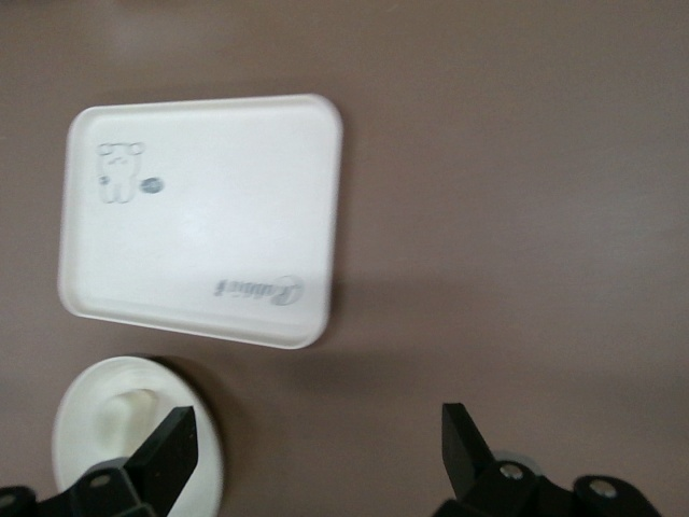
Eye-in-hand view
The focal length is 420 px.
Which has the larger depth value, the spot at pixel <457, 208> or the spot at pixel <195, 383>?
The spot at pixel <195, 383>
